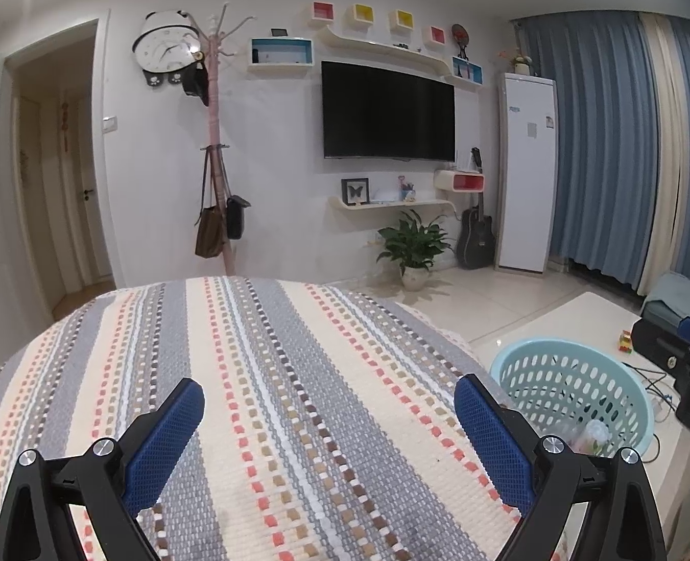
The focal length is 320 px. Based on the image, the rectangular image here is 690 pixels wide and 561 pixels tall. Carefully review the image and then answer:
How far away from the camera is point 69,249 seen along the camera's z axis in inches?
86.53

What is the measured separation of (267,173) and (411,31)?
153.1 centimetres

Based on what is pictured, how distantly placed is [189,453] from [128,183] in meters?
1.73

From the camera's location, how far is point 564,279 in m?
2.28

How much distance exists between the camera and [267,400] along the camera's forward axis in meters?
0.23

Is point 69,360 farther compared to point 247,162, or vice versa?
point 247,162

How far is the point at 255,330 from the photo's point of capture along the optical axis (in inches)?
12.31

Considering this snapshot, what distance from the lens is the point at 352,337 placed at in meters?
0.30

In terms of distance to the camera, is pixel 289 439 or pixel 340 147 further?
pixel 340 147

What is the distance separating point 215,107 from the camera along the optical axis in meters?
1.26

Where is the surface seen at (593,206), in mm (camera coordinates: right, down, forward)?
(2104, -644, 1991)

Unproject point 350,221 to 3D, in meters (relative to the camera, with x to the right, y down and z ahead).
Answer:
(0.038, -0.380, 2.023)

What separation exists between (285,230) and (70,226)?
232.7cm

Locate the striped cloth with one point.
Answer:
(279,389)

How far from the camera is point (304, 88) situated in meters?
1.60

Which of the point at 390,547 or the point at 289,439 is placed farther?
the point at 289,439

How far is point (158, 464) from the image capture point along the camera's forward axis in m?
0.07

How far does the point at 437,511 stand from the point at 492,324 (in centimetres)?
176.9
